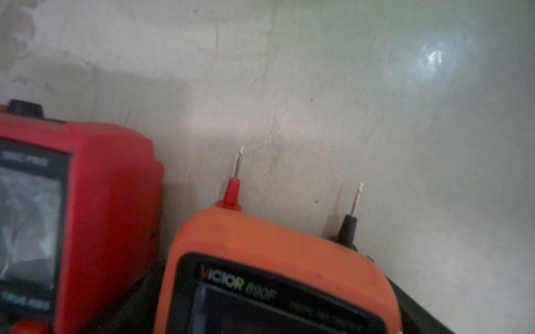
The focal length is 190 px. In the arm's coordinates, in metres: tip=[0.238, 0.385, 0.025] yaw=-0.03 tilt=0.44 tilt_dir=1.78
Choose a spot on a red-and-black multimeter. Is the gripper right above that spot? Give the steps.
Red-and-black multimeter: at (82, 173)
Spot straight below the gripper: (267, 260)
Error right in the picture: about -0.058 m
Error up in the picture: about 0.049 m
Picture right, in the arm's axes = (cos(yaw), sin(yaw)) = (cos(-0.03), sin(-0.03)) = (1.000, -0.030)
Picture up, in the arm's axes = (-sin(yaw), cos(yaw)) = (0.030, 1.000)
Move = error right * picture right + error up * picture up = -0.058 * (1.000, -0.030) + 0.049 * (0.030, 1.000) = (-0.057, 0.051) m
Goal = tip + move = (0.238, 0.385) + (-0.057, 0.051) = (0.181, 0.436) m
Distance to move = sqrt((-0.057)^2 + 0.051^2) = 0.076 m
Lined up (within 0.02 m)? 0.076 >= 0.02, so no
